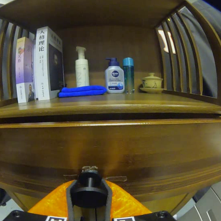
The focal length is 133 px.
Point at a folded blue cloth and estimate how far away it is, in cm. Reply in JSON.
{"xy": [82, 91], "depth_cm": 36.3}
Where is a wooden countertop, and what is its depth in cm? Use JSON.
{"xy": [175, 105], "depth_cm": 16.8}
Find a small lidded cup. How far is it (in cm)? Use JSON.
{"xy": [151, 82], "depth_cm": 39.1}
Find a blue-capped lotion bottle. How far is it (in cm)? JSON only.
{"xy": [114, 77], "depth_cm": 38.6}
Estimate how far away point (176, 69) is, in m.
0.344
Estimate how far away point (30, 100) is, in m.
0.355
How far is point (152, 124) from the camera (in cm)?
12.8
